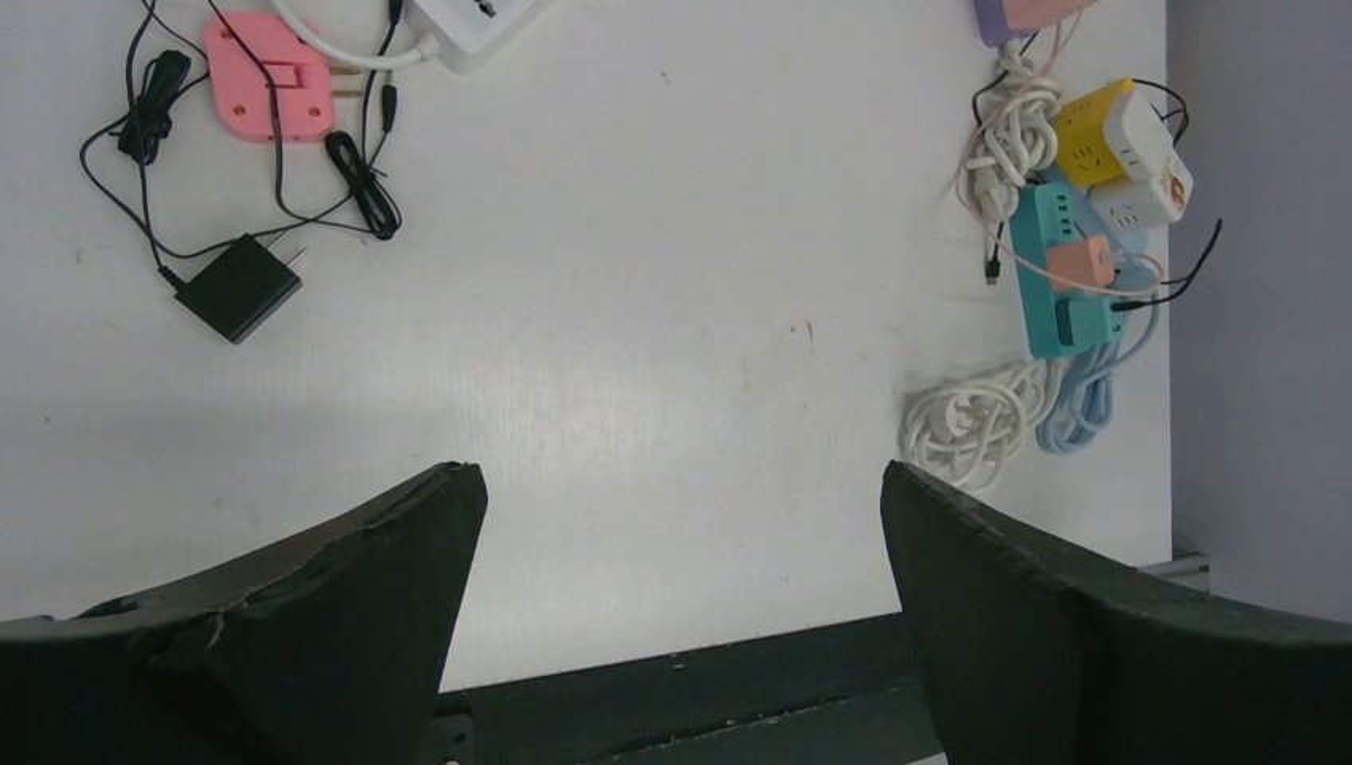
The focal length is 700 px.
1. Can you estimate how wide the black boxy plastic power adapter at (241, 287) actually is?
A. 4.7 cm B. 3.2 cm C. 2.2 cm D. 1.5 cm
A.
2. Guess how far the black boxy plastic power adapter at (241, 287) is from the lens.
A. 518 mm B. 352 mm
B.
